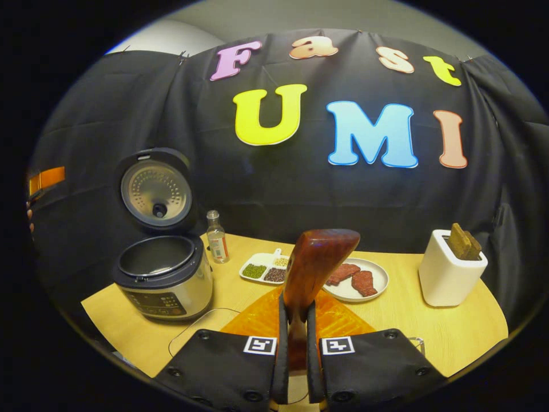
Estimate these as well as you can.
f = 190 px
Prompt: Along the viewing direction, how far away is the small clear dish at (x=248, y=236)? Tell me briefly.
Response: I can't see the small clear dish here.

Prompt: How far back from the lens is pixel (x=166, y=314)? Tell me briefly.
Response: I'd estimate 272 millimetres.

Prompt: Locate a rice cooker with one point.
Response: (x=164, y=277)

